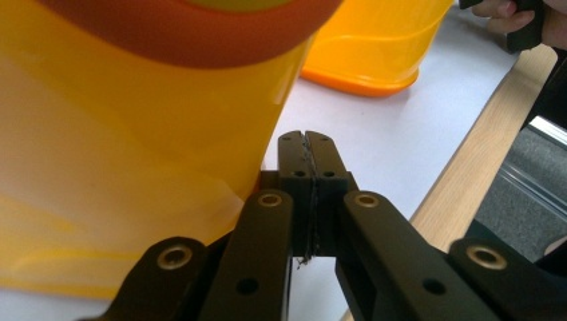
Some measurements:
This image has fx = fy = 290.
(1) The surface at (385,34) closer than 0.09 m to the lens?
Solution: no
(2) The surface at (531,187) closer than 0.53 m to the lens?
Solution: no
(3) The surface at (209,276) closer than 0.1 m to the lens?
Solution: yes
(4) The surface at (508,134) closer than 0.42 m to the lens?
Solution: yes
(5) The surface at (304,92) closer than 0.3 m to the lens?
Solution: yes
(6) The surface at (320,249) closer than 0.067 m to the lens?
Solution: no
